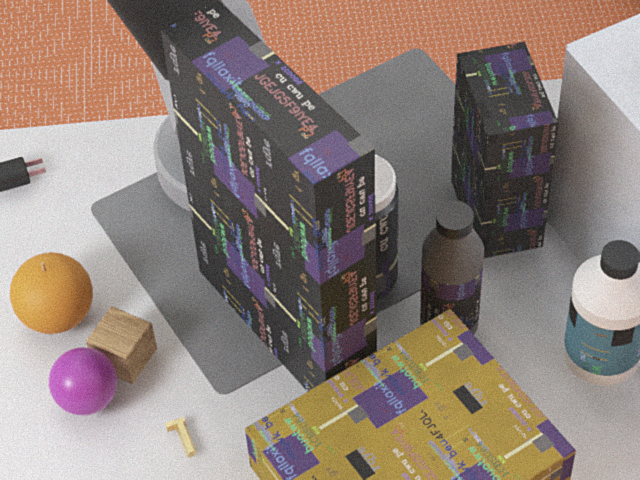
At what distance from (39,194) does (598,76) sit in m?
0.548

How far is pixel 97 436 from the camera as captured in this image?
1.314 m

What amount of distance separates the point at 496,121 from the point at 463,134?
3.46 inches

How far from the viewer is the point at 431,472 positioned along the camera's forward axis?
1.211 meters

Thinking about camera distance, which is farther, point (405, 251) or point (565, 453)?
point (405, 251)

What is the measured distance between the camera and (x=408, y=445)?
1227 mm

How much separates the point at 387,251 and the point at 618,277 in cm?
20.5

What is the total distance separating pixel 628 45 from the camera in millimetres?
1263

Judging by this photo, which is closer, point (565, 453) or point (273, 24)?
point (565, 453)

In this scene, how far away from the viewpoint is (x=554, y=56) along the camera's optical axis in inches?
111.83

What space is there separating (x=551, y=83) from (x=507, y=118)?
272mm

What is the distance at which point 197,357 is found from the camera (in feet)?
4.449

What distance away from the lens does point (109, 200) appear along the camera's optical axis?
146.8cm

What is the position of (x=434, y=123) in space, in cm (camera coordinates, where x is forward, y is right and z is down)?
(151.2, 11.1, -11.3)

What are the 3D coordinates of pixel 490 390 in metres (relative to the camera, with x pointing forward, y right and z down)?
(1.255, 0.137, 0.121)

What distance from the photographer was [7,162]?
1477mm

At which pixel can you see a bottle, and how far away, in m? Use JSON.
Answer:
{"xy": [605, 316], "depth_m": 1.251}

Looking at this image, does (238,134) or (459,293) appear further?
(459,293)
